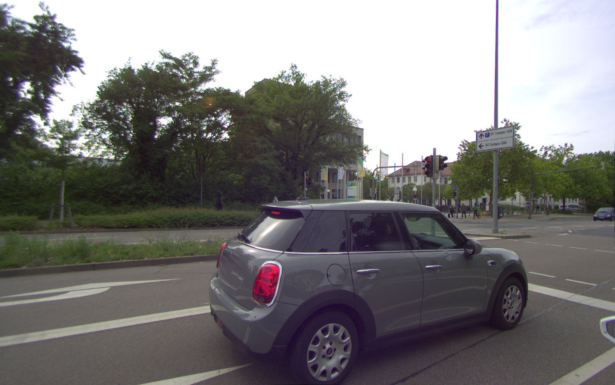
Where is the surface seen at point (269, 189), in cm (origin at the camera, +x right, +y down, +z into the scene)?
(-354, -43, 2758)

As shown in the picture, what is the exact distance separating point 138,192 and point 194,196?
12.7 ft

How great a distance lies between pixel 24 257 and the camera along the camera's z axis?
5959 mm

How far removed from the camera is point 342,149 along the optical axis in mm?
36115

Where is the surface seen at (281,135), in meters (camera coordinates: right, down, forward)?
(-2.80, -5.73, 31.52)

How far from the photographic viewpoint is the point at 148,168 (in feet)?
85.8

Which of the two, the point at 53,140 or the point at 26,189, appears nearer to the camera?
the point at 53,140

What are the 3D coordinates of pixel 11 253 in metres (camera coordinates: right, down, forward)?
(-6.08, 1.15, 6.42)

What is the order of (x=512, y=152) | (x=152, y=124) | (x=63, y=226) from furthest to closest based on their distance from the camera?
(x=512, y=152), (x=152, y=124), (x=63, y=226)

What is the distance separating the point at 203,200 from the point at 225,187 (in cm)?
228

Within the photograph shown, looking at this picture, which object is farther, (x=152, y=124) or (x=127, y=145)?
(x=152, y=124)

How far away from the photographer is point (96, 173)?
2223 centimetres

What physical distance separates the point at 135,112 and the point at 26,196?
8.13 meters

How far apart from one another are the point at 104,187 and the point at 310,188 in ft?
64.2

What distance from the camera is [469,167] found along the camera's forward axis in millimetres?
42497

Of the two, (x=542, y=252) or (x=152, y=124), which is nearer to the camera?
(x=542, y=252)

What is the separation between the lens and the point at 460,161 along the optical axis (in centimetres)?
4486

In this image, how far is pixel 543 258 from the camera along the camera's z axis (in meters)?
8.10

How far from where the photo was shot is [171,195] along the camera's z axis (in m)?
28.5

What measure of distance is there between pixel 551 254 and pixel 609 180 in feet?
252

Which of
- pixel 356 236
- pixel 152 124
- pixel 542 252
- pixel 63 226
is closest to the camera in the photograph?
pixel 356 236

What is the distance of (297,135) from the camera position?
34.6 meters

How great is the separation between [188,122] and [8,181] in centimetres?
1098
